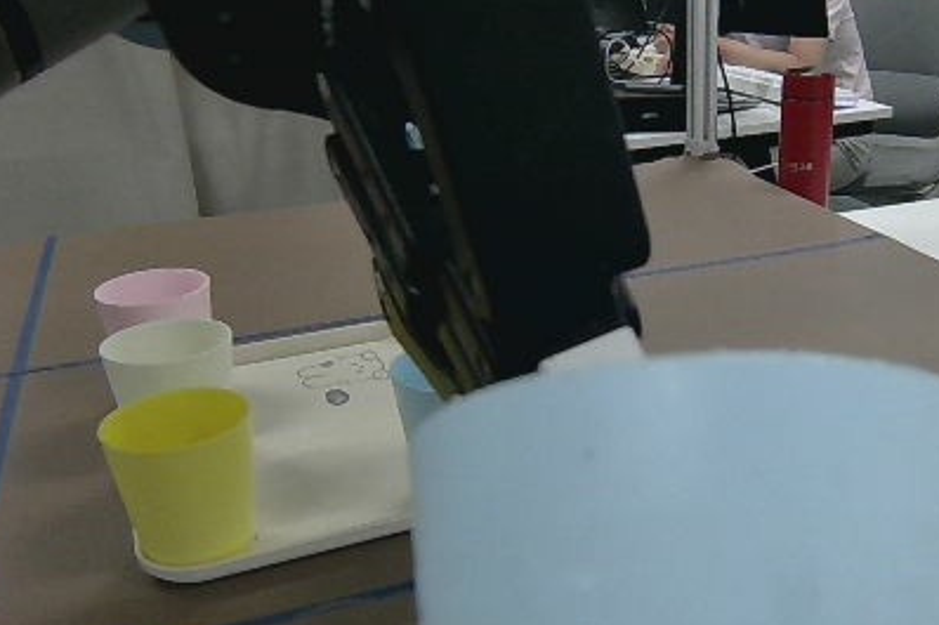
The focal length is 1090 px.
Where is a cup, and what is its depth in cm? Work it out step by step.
Location: (180, 463)
Edges: (172, 392), (181, 564)
Size in pixels = √((181 - 172)² + (564 - 392)²) = 172 px
Real size ≈ 9.6 cm
Depth = focal length × real size / size in pixels = 1090 × 9.6 / 172 = 60.8 cm
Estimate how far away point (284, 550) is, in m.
0.597
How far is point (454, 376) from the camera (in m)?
0.253
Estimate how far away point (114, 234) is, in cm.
119.8
